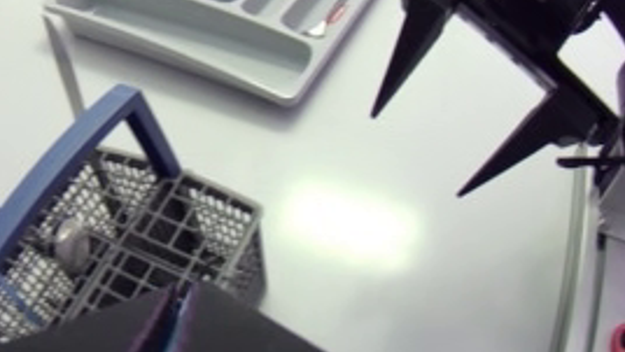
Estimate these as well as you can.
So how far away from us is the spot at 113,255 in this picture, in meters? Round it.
0.31 m
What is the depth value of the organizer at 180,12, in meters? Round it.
0.60 m
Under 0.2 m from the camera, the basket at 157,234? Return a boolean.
false
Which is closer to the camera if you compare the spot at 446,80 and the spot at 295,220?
the spot at 295,220
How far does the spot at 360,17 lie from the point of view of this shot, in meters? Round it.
0.63 m
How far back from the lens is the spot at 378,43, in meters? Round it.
0.61 m
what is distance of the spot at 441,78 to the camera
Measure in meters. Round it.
0.57 m
